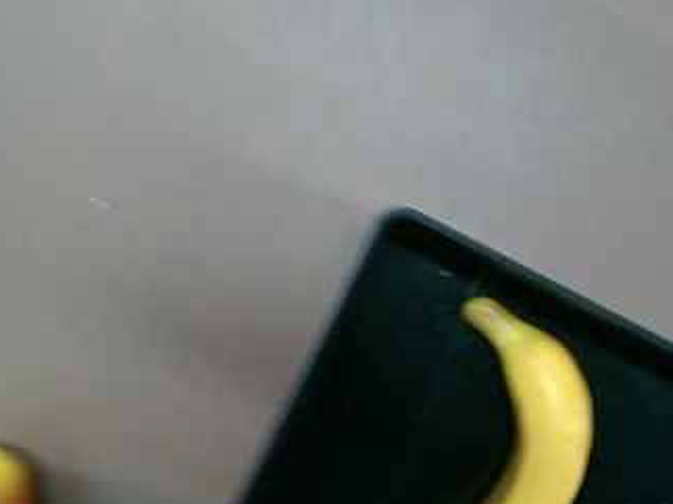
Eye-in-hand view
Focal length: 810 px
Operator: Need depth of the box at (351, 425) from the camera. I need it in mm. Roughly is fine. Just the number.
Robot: 439
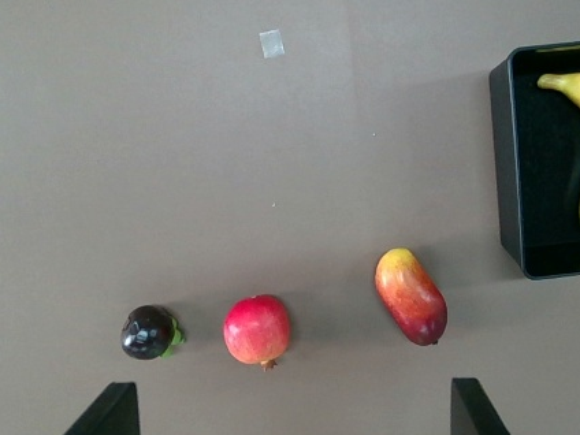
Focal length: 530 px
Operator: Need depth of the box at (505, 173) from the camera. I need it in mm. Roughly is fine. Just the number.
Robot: 580
